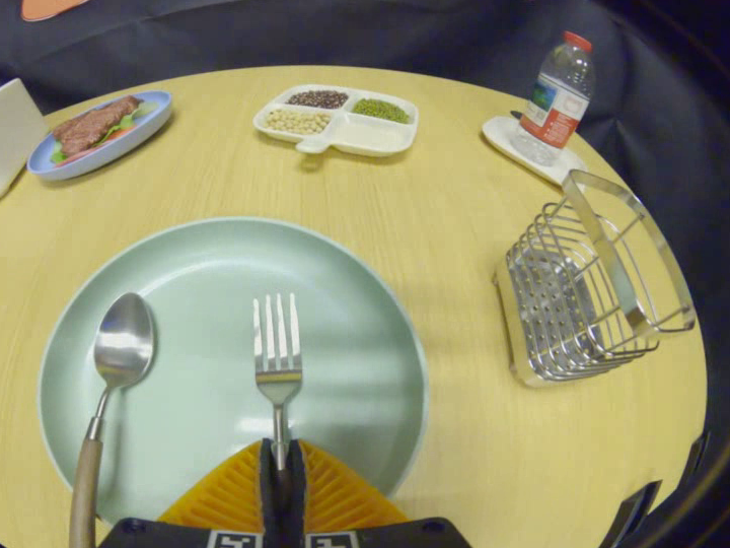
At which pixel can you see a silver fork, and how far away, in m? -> <279, 349>, 0.16 m
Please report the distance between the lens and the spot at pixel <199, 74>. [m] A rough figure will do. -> 0.44 m
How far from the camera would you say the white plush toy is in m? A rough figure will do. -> no white plush toy visible
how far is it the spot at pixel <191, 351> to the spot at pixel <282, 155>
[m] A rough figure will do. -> 0.21 m
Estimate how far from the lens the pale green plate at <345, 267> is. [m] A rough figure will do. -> 0.18 m
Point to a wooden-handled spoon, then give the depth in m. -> <112, 380>, 0.12 m
